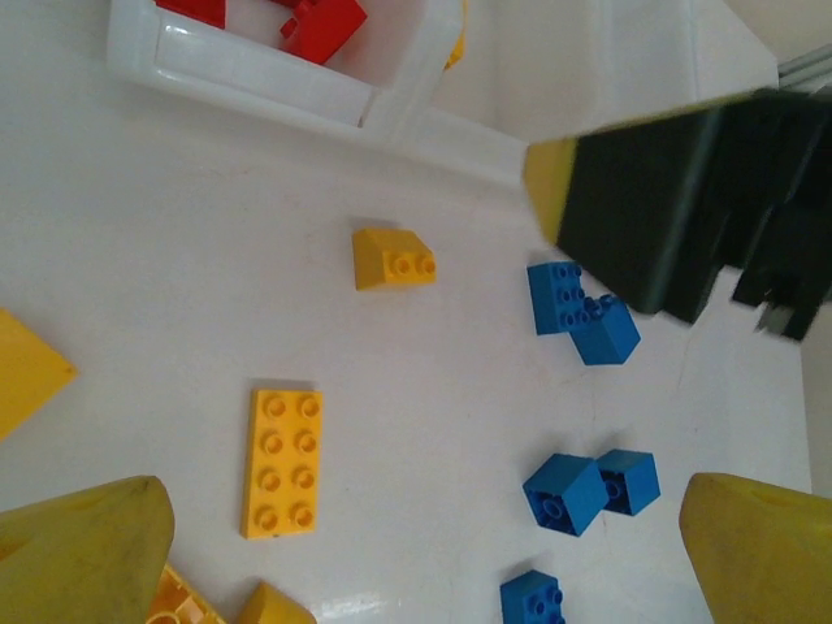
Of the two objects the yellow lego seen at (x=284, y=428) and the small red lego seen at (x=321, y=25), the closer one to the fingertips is the yellow lego.
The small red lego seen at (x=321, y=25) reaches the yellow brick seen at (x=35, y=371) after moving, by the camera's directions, 7.7 cm to the left, 15.3 cm down and 7.7 cm back.
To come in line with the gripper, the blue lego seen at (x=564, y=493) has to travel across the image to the left.
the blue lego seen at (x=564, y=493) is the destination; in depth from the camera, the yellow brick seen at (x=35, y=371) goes farther
